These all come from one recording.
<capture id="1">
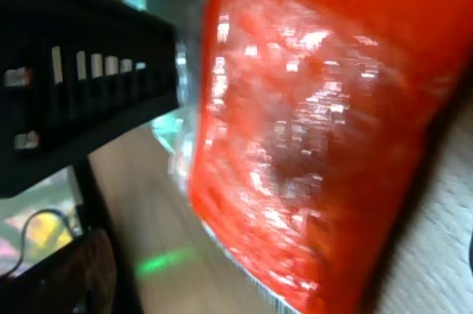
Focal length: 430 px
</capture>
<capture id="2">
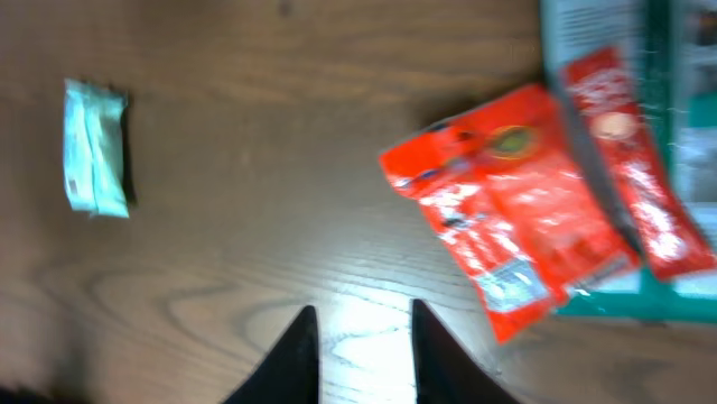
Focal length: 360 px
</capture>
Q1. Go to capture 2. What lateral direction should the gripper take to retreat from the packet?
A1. Left.

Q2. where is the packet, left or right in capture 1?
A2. Right.

